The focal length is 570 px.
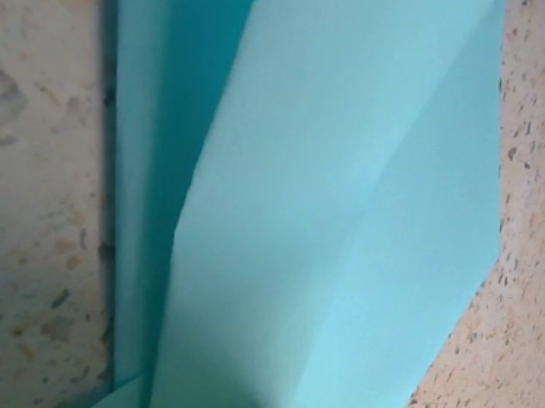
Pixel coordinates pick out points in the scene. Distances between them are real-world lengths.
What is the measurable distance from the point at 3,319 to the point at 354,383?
0.071 m

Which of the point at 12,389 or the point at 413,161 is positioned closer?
the point at 12,389

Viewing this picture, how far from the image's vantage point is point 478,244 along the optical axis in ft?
0.441

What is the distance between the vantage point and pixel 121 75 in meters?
0.061

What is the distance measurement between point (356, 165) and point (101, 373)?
4.8 centimetres

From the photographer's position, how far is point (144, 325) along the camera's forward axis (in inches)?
2.72

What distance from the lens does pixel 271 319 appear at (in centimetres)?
8.3

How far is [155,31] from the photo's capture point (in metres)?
0.063

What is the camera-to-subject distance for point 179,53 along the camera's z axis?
2.57 inches

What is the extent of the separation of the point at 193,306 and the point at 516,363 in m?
0.145

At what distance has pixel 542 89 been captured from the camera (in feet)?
0.491

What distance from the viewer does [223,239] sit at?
7.3 centimetres

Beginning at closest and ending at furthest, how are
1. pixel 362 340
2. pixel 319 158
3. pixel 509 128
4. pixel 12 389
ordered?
pixel 12 389
pixel 319 158
pixel 362 340
pixel 509 128

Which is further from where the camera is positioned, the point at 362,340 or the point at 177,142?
the point at 362,340

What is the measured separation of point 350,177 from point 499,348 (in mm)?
107

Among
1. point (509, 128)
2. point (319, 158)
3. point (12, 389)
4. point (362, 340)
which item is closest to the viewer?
point (12, 389)

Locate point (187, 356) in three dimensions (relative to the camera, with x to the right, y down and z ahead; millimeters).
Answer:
(-11, 20, 73)

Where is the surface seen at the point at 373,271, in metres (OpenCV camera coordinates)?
(0.019, 0.013, 0.104)

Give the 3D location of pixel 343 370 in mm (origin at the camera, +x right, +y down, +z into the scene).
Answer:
(13, 31, 104)

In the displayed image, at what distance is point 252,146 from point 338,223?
0.93 inches

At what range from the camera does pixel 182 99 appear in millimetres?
67

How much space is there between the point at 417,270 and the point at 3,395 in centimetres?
8.2

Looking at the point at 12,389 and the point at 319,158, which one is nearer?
the point at 12,389
